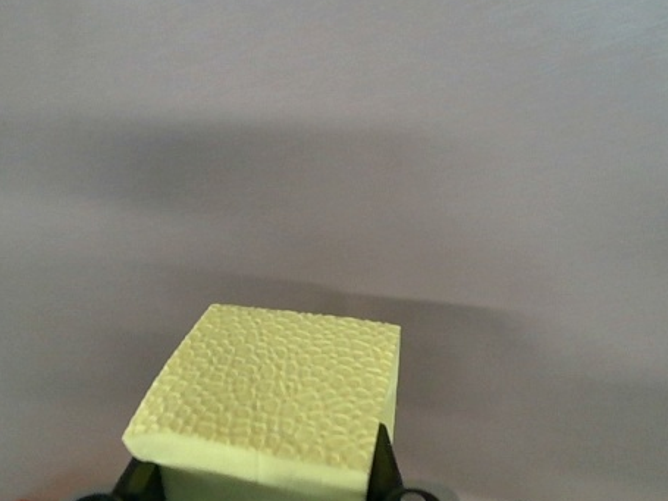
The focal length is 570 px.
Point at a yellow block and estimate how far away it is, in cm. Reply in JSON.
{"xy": [259, 419], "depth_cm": 12.8}
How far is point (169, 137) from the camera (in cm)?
22.5
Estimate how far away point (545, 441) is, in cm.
22.3
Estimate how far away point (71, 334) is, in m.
0.268
